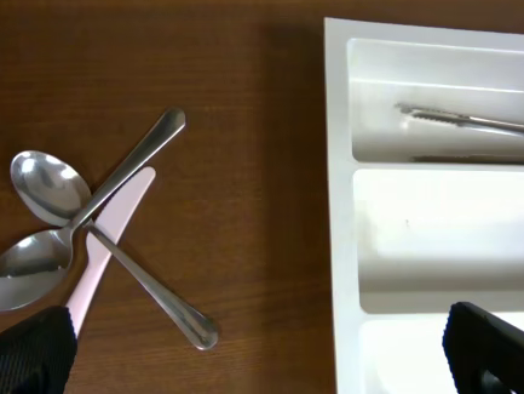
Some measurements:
Question: If this photo were cropped to just its left half, would most of the metal utensil at pixel (28, 270) survive the crop?
Answer: Yes

Question: Suppose the metal utensil at pixel (28, 270) gets flicked horizontally so it leaves the picture as soon as possible. Does it go right or left?
Answer: Left

Question: Which way, right or left, should you tell someone standing in front of the camera and facing it to turn so the pale pink utensil at pixel (114, 216) is straight ahead?
Answer: Right

Question: With x growing to the right, is centre_x minus the pale pink utensil at pixel (114, 216)'s x greater than zero?
Answer: Yes

